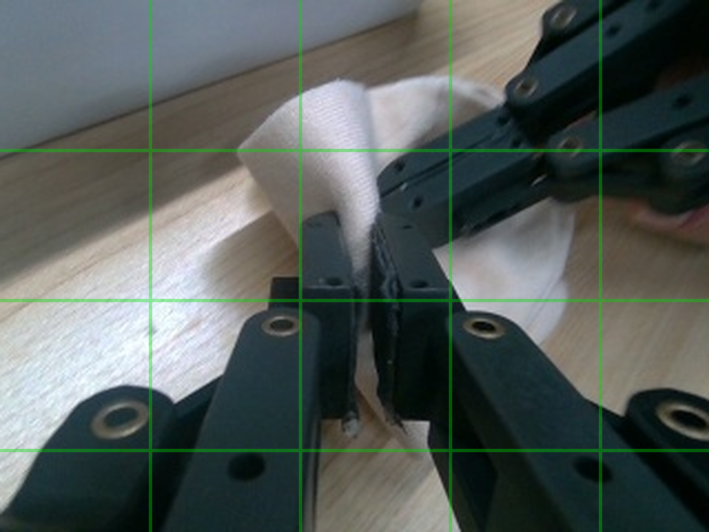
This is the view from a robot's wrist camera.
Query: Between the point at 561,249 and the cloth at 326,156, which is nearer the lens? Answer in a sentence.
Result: Out of the cloth at 326,156 and the point at 561,249, closest to the camera is the cloth at 326,156.
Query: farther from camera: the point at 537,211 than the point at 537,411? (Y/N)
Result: Y
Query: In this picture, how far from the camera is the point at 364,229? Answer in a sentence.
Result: In camera coordinates, the point at 364,229 has a depth of 4.0 in.
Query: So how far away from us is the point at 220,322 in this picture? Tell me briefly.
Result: The depth at the point at 220,322 is 4.6 in.
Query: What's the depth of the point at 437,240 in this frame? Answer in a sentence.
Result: From the lens, the point at 437,240 is about 4.8 in away.
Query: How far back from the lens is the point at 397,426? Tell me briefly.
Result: The depth of the point at 397,426 is 4.0 in.
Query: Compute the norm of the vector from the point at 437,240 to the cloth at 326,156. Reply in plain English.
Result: Straight-line distance, the point at 437,240 to the cloth at 326,156: 1.5 in.
